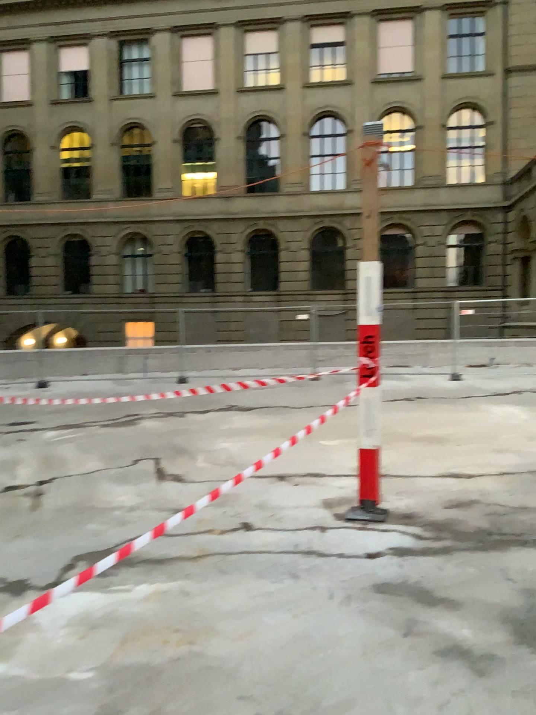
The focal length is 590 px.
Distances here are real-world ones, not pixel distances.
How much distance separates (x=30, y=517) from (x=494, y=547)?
3.48 meters

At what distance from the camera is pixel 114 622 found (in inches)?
123

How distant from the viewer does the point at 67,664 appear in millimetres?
2750

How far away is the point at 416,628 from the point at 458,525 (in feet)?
5.25

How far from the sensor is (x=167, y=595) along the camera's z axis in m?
3.42

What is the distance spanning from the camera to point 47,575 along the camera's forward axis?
374 centimetres

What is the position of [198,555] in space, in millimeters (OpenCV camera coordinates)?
(-460, 1380, 3975)

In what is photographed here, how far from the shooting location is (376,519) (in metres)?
4.52

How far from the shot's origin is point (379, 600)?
3230 mm

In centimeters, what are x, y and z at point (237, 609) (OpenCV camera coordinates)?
(-16, 140, 321)

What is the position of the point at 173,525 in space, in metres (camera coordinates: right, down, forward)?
(-0.72, 1.35, 4.56)

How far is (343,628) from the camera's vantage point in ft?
9.68

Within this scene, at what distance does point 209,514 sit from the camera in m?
4.77

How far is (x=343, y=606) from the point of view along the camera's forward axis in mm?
3184
